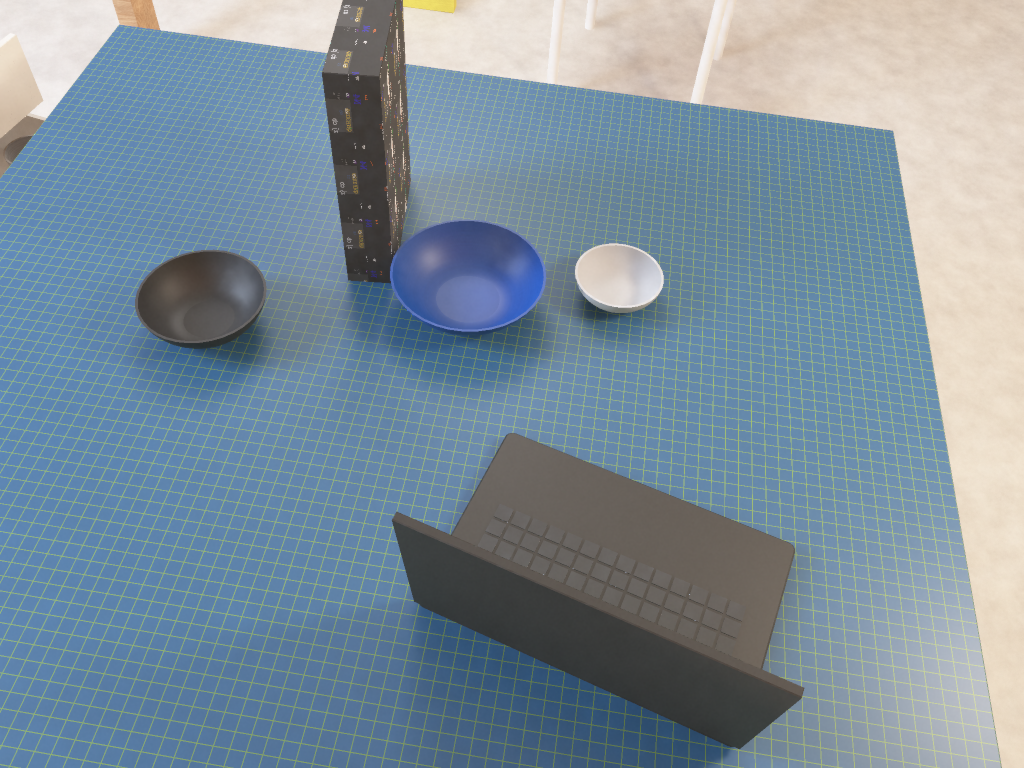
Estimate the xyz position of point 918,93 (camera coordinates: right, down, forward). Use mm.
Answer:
(1139, -814, 2549)

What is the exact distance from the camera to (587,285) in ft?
3.745

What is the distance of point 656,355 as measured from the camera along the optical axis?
42.84 inches

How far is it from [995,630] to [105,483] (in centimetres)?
144.3

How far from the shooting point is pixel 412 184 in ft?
4.110

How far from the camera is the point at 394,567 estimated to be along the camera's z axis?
2.961 feet

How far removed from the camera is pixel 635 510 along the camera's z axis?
943 mm

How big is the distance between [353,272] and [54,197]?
428mm

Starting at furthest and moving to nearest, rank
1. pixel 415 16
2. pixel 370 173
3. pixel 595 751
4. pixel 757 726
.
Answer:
1. pixel 415 16
2. pixel 370 173
3. pixel 595 751
4. pixel 757 726

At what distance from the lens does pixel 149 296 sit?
3.480 ft

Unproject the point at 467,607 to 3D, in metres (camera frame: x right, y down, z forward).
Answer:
(-0.040, 0.199, 0.810)

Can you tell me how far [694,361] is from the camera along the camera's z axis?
42.74 inches

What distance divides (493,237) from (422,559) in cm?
51.7

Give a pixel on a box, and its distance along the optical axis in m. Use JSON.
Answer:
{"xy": [369, 132], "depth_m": 0.957}

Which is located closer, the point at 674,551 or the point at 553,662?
the point at 553,662

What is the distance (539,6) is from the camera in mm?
2721

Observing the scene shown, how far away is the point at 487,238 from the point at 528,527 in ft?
1.317

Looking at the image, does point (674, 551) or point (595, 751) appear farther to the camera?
point (674, 551)
